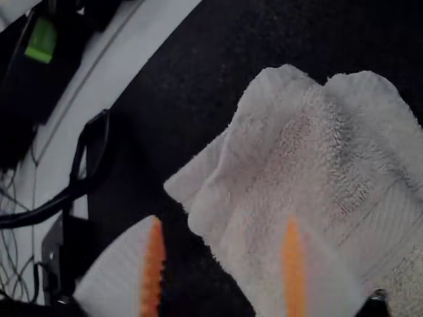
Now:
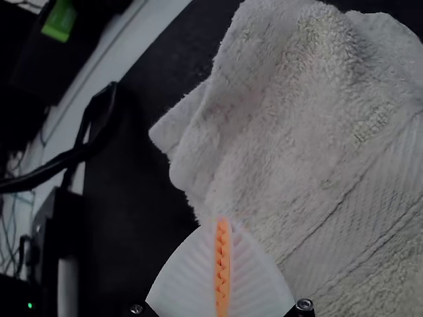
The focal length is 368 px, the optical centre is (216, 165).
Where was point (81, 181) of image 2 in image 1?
[85, 207]
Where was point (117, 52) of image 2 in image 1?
[102, 73]
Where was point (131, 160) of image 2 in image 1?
[135, 188]
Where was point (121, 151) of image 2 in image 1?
[123, 179]
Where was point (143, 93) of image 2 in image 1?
[138, 122]
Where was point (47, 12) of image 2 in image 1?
[28, 35]
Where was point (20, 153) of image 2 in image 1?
[11, 171]
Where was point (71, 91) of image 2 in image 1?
[59, 110]
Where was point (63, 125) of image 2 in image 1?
[54, 145]
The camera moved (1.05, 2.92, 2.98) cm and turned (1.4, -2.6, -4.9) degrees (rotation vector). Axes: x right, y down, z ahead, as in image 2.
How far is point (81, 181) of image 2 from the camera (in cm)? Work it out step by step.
Match in image 1: (85, 207)
Lens distortion: too large to triangulate
Depth ≈ 42.6 cm
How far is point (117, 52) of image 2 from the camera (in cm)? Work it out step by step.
Match in image 1: (102, 73)
Lens distortion: too large to triangulate
Depth ≈ 54.7 cm
